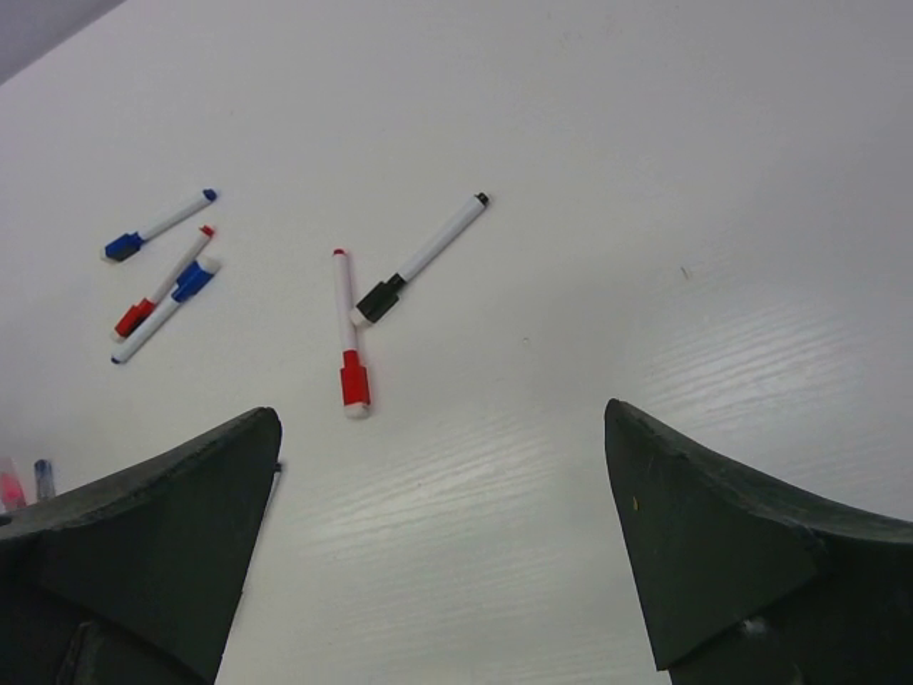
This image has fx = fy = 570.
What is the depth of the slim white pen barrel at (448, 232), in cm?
34.5
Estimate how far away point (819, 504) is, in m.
0.082
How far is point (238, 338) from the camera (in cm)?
39.0
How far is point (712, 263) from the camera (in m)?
0.291
